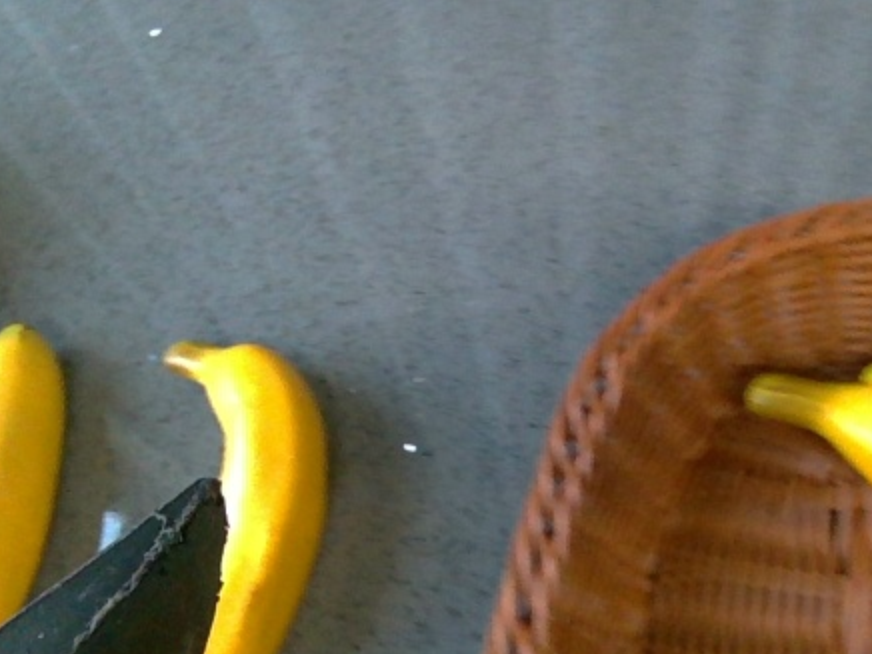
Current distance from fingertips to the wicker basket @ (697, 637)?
0.183 metres

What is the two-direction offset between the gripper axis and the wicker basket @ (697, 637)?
0.058 metres to the right, 0.145 metres down

